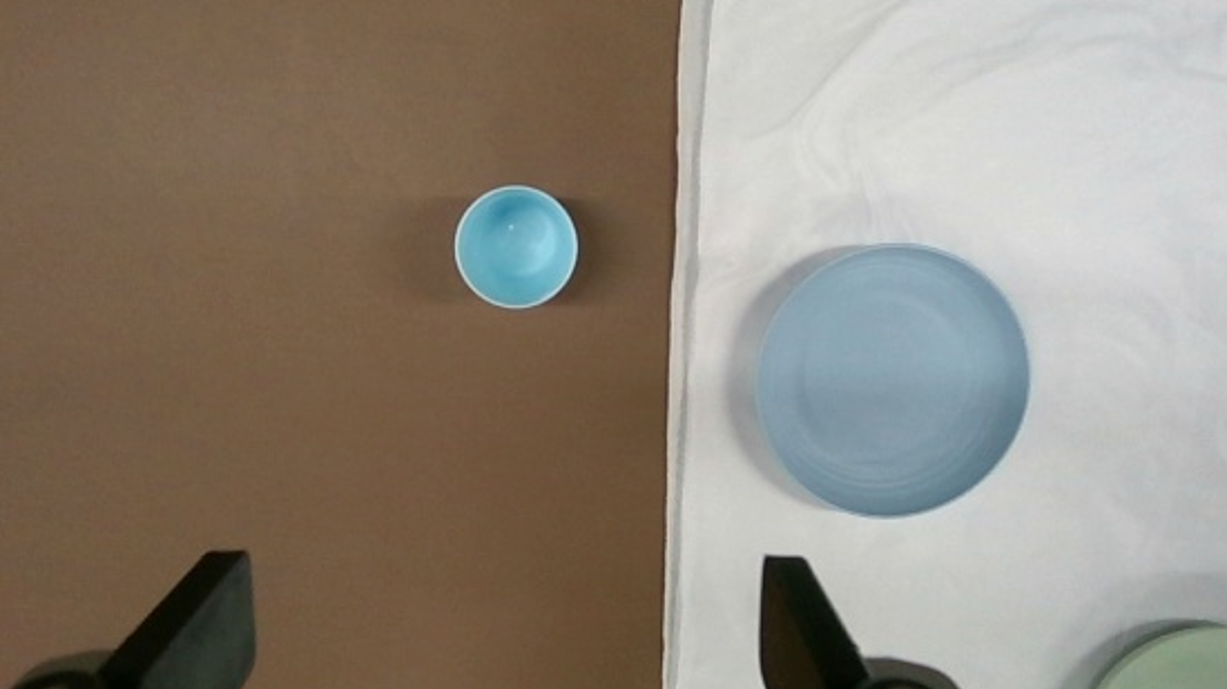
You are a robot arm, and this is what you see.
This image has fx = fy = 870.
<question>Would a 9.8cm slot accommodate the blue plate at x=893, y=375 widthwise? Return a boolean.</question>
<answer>False</answer>
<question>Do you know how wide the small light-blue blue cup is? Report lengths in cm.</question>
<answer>8.2</answer>
